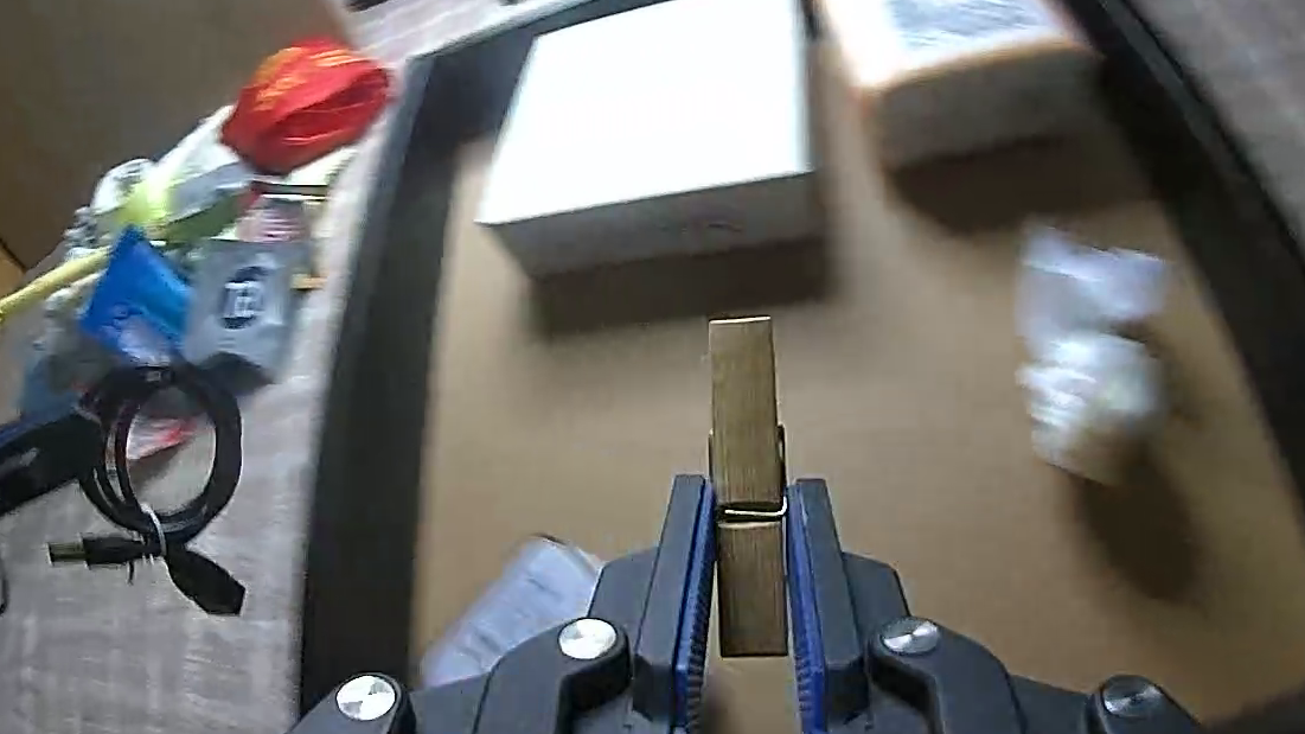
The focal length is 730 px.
> If the wooden clothespin and the coil were swept leftward together in the camera's view, which of the coil or the wooden clothespin would be at the back, liable to be bumped from behind?
a) the coil b) the wooden clothespin
b) the wooden clothespin
> To make 'the coil is ___ the camera than the wooden clothespin' true, which would you put in the blank, farther from or closer to?
a) farther from b) closer to
a) farther from
> After rotating the image 360 degrees, is the coil on the left or right of the crumpled white packet located at (1086, 349)?
a) right b) left
b) left
> If this photo were printed on thin paper and held up to a light, would the wooden clothespin look to the right or left of the crumpled white packet located at (1086, 349) when seen from the front?
a) right b) left
b) left
> In a camera coordinate system whose z axis points into the scene, would the crumpled white packet located at (1086, 349) sit at a higher z than the coil?
a) no b) yes
a) no
> A graduated filter darkens the photo progressively toward its bottom edge. Which of the crumpled white packet located at (1086, 349) or the coil gets darkened more?
a) the crumpled white packet b) the coil
b) the coil
